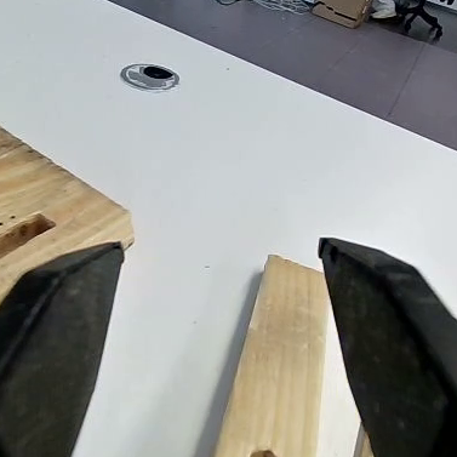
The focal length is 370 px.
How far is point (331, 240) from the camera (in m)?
0.097
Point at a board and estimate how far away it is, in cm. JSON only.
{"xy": [272, 415], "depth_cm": 12.8}
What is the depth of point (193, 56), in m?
0.376
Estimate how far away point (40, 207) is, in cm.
17.6
